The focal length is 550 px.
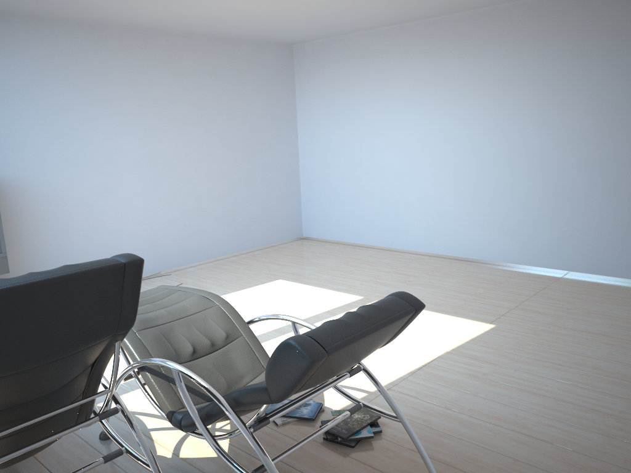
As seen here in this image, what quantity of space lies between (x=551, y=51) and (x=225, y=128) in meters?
4.04

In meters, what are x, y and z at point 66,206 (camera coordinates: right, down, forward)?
(-2.67, -0.32, 5.86)

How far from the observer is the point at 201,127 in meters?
7.04

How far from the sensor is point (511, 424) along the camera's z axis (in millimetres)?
3080

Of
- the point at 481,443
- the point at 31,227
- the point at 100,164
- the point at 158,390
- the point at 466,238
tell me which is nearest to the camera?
the point at 158,390

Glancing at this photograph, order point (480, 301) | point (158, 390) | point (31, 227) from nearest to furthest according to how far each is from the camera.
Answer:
point (158, 390), point (480, 301), point (31, 227)

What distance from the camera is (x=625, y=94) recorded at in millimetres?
5327

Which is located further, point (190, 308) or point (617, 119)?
point (617, 119)

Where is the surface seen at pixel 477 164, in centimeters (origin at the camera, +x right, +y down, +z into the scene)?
(192, -85, 648)

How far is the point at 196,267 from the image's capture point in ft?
23.3

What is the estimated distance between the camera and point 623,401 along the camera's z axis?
3270 millimetres

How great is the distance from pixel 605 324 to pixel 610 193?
1685 millimetres

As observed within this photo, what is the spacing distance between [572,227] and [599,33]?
6.45ft

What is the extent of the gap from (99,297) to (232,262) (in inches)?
211

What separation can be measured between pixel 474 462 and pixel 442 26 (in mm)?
5246

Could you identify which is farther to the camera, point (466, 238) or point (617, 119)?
point (466, 238)

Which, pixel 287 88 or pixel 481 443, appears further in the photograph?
pixel 287 88

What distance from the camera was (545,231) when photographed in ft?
19.9

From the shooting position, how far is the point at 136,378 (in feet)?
9.43

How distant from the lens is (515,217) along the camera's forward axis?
6.28 m

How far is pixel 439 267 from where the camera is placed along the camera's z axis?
6.53 metres

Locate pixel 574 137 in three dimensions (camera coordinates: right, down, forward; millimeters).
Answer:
(2700, -1033, 5708)

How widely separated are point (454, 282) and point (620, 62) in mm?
2697
